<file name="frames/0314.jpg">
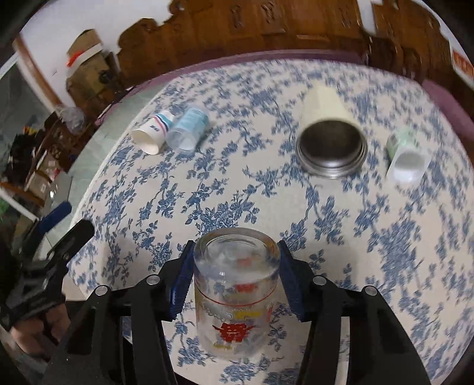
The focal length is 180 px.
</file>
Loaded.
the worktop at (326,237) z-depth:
18.5 centimetres
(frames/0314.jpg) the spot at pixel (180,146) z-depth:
31.7 centimetres
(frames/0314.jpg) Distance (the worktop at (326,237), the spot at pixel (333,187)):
6.9 centimetres
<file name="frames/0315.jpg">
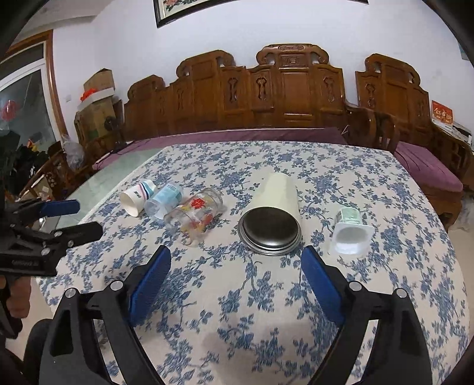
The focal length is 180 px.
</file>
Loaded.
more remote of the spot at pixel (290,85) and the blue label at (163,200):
The spot at pixel (290,85)
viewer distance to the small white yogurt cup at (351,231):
21.9 centimetres
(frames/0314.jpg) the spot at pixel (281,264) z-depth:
10.0 centimetres
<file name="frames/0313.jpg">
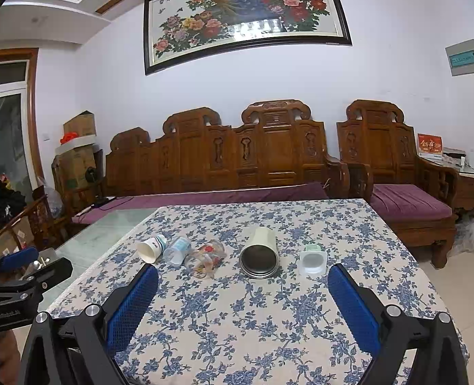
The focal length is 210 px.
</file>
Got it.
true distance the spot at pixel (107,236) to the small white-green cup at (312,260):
81.9 centimetres
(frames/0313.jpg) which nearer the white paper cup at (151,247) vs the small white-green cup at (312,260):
The small white-green cup
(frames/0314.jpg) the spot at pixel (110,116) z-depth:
68.9 centimetres
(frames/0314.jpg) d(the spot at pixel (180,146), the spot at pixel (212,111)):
12.4 centimetres
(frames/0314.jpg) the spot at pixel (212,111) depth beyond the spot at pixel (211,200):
12.2 centimetres
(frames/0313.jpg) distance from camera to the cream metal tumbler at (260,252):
48.8 centimetres
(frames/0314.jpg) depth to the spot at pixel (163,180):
30.2 centimetres
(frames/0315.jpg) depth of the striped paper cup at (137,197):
37.9 centimetres
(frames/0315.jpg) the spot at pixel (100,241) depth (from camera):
33.8 centimetres
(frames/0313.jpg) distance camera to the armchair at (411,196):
96.3 centimetres
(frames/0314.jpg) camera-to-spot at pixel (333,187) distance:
21.2 centimetres
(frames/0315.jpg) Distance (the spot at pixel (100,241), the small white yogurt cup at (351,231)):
50.4 centimetres
